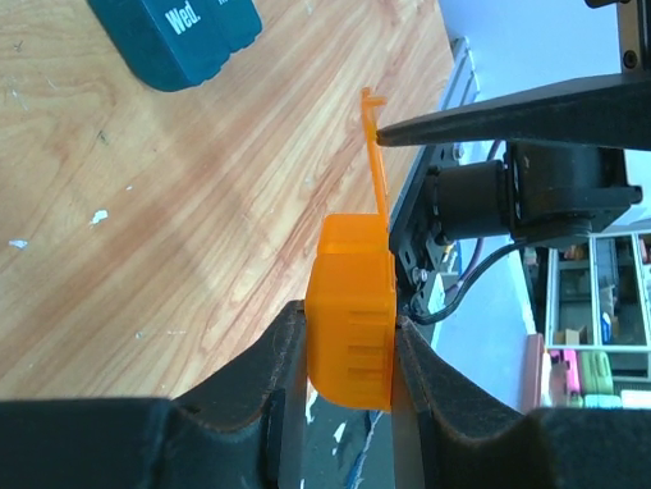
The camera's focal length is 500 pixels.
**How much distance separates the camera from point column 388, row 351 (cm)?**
12.5 cm

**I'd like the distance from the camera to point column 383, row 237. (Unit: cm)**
14.6 cm

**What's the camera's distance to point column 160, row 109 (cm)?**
18.6 cm

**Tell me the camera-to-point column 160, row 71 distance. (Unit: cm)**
16.9 cm

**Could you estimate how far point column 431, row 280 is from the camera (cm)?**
40.8 cm

